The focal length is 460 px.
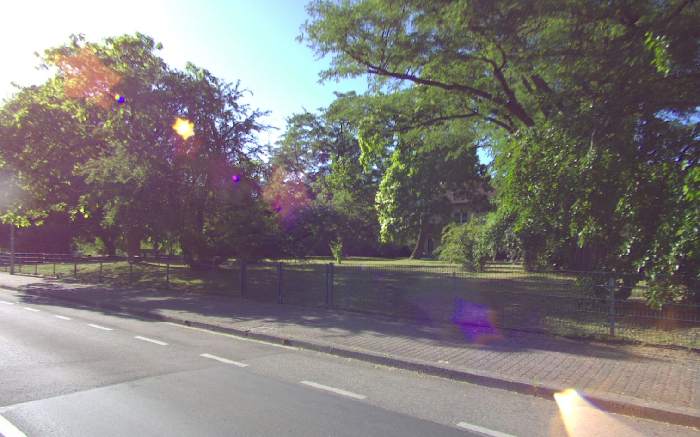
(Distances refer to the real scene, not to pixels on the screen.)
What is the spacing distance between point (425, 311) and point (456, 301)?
3.69 feet

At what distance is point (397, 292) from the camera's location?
11.5 meters

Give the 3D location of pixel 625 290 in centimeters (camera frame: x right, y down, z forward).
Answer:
(474, 122, 826)

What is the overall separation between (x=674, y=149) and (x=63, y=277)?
2297 centimetres

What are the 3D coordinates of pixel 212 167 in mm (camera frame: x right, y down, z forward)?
(-4562, -1635, 15093)

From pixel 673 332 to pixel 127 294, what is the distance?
14.2 metres

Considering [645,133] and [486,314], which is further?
[486,314]

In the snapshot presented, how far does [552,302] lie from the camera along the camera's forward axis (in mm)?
9161

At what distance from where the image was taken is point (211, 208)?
1688cm

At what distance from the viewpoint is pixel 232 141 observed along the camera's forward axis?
1665 centimetres

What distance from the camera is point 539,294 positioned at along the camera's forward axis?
32.5ft

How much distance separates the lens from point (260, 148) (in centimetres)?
1683

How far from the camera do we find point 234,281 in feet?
50.3

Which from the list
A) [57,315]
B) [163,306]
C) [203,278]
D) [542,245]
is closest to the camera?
[57,315]

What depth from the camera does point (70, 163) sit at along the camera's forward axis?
17.6 m

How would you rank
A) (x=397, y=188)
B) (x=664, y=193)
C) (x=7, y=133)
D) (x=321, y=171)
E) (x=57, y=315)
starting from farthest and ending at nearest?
(x=321, y=171) > (x=397, y=188) > (x=7, y=133) > (x=57, y=315) > (x=664, y=193)

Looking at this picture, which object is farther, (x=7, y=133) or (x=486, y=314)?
(x=7, y=133)

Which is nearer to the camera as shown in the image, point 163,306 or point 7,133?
point 163,306

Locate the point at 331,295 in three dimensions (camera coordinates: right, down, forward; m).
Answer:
(-0.42, 1.71, 10.46)

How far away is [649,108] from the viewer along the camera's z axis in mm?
8120

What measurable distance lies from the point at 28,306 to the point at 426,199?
22.9m

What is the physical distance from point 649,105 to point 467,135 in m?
17.9

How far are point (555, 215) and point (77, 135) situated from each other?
18270 mm
